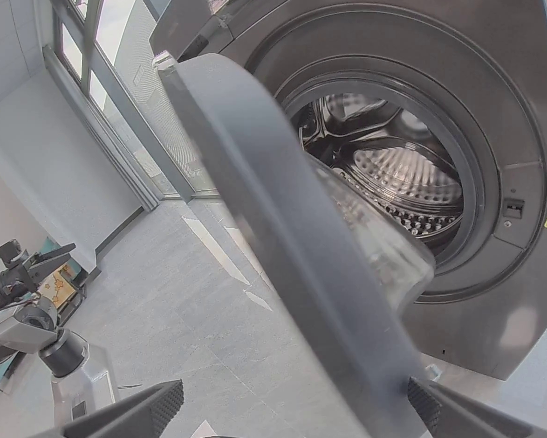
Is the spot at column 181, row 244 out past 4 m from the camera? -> No
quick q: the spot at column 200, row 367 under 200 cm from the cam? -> Yes
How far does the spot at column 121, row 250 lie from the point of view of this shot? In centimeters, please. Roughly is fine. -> 265 cm
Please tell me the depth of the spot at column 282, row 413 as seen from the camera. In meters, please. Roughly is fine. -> 0.52 m
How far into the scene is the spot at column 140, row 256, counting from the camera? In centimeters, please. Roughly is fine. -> 208 cm
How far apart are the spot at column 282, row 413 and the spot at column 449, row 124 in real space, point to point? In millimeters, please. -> 702 mm
